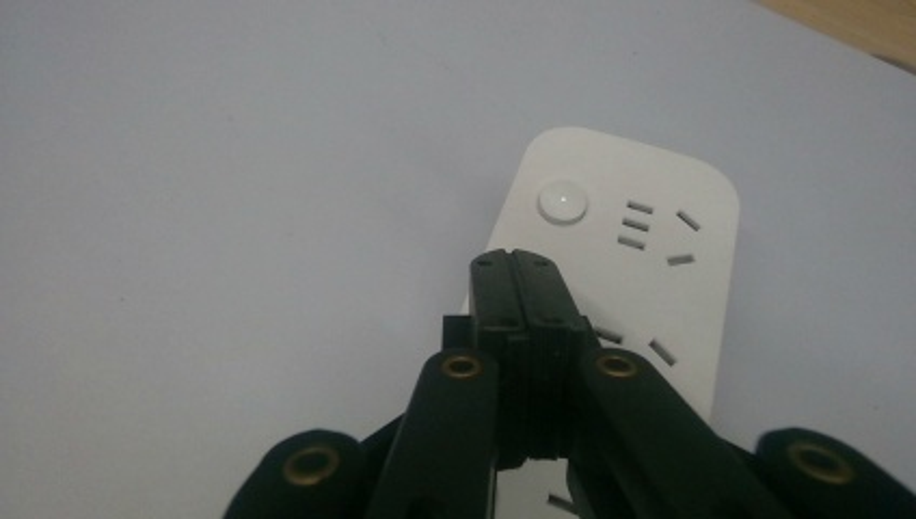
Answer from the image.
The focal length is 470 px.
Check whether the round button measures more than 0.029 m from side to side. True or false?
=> False
